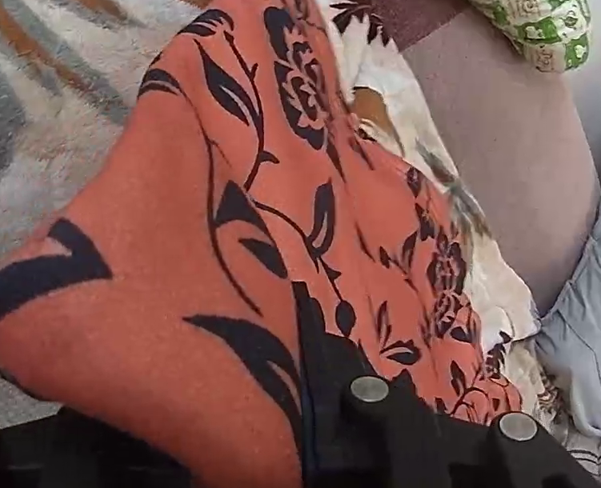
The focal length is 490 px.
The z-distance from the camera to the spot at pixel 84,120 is 13.7 cm.
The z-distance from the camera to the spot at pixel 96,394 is 6.5 cm.
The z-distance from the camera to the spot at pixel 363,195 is 23.2 cm.
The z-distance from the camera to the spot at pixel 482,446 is 8.3 cm.
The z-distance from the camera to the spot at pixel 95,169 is 13.7 cm.
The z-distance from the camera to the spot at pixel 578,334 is 60.4 cm.
